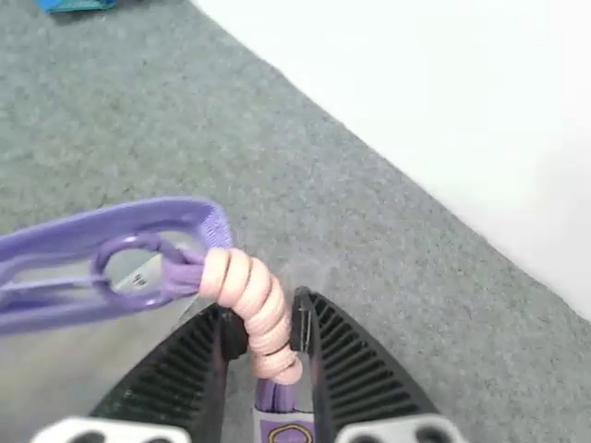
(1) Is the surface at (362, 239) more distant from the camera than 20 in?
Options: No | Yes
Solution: No
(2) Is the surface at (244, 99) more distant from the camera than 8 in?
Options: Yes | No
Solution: Yes
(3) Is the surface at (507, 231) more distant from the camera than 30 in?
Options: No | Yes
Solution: No
